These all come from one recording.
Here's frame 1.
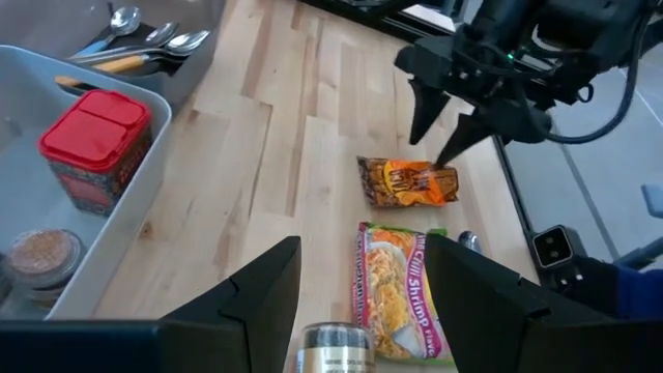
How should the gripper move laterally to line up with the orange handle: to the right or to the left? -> left
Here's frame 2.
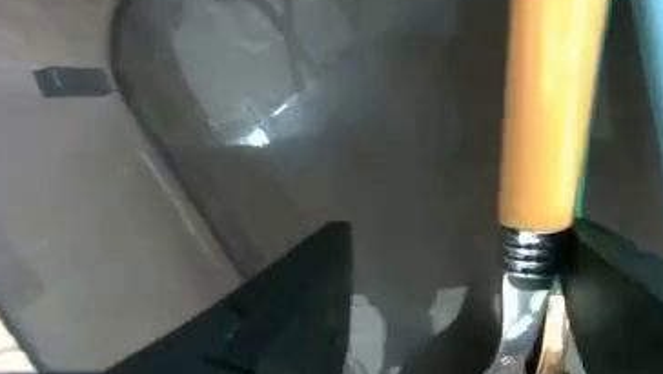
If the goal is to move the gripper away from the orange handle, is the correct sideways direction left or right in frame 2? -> left
